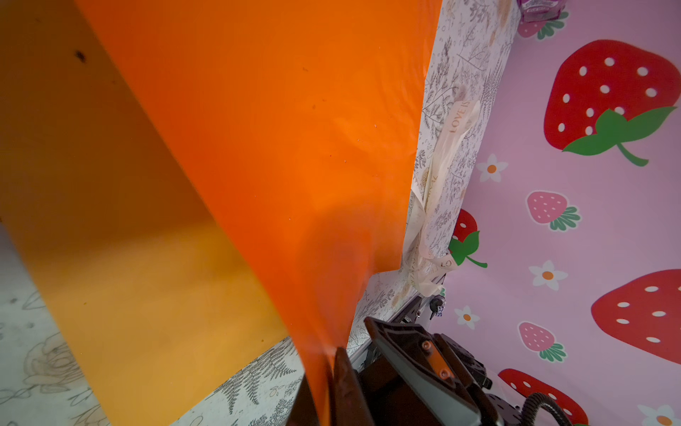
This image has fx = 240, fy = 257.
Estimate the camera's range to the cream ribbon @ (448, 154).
0.326m
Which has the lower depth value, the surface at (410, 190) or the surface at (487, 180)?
the surface at (410, 190)
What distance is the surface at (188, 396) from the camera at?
0.151m
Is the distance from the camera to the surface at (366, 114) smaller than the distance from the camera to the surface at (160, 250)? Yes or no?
no
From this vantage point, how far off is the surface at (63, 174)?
0.082m
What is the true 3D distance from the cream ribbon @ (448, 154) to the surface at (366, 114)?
0.200m
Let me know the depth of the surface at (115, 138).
0.088m
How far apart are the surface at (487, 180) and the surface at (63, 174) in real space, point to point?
0.688m
